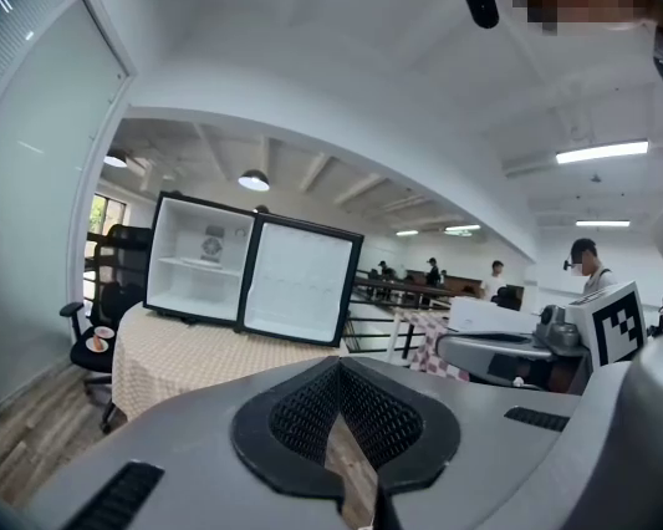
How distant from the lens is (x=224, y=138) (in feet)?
9.956

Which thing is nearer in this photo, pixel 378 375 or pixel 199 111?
pixel 378 375

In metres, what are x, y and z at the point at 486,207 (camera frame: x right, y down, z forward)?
(2.411, -0.904, 2.359)

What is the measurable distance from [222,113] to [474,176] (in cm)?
317.5

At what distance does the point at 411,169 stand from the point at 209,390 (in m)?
2.234

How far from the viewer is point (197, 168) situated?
3.662 meters

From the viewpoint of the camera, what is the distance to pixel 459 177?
6.848 feet

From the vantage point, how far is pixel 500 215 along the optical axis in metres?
2.531

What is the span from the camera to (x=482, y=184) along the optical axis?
2.295m

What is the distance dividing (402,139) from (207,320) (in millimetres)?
2293

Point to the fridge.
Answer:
(198,259)

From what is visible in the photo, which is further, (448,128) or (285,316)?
(448,128)

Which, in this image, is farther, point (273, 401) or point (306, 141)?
point (306, 141)

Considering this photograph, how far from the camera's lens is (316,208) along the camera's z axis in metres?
4.886

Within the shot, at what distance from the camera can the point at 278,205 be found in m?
4.585

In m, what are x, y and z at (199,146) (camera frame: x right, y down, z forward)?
(-2.762, -2.492, 3.088)

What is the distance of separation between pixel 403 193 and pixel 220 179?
14.735 ft

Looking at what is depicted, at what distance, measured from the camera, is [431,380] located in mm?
69
